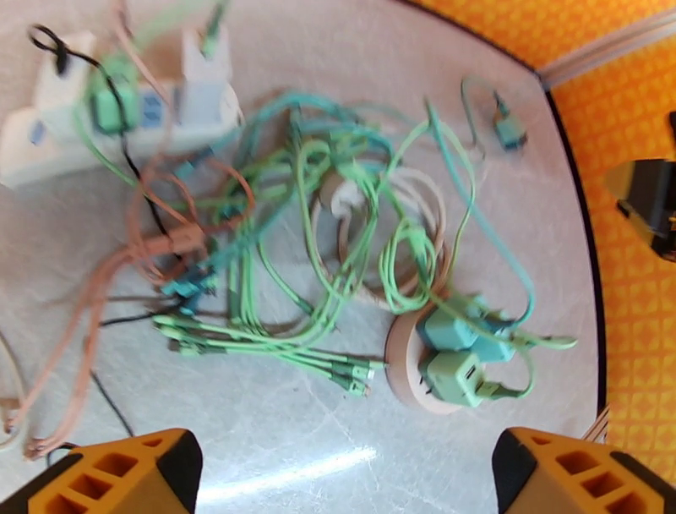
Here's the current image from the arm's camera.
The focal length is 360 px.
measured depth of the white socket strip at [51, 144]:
15 centimetres
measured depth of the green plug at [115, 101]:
14 centimetres
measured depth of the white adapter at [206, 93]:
17 centimetres
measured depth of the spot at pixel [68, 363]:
17 centimetres
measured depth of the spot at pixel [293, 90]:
27 centimetres
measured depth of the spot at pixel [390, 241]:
26 centimetres
